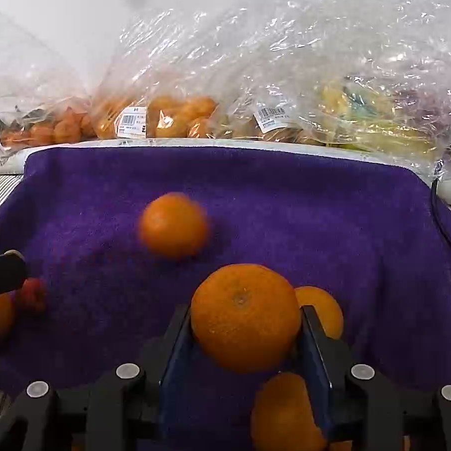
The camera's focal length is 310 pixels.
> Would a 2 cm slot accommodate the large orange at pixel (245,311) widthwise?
no
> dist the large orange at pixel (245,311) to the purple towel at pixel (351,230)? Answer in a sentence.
Measured point to point, the large orange at pixel (245,311) and the purple towel at pixel (351,230) are 12.7 cm apart.
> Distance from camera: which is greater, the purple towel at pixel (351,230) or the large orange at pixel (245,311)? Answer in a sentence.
Between the purple towel at pixel (351,230) and the large orange at pixel (245,311), the greater distance from the camera belongs to the purple towel.
